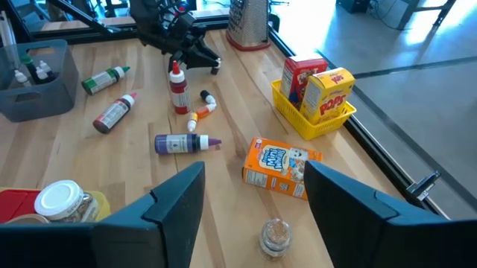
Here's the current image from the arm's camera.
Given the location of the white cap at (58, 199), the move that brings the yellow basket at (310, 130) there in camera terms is 34.2 cm to the left, 7.9 cm down and 18.9 cm back.
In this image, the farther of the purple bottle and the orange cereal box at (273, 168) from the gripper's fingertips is the purple bottle.
